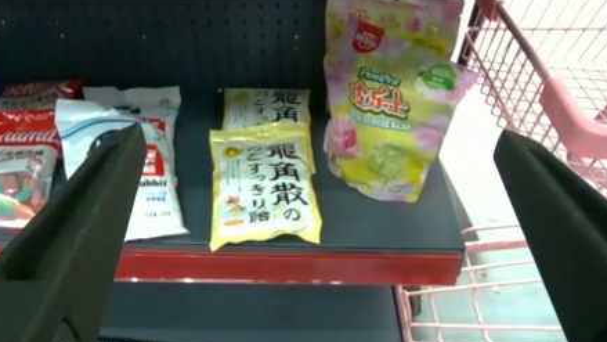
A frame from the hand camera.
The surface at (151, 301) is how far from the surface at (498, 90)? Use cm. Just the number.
70.5

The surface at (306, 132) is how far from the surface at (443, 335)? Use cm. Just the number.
50.3

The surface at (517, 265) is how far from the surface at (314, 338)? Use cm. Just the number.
47.1

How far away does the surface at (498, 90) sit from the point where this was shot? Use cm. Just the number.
50.4

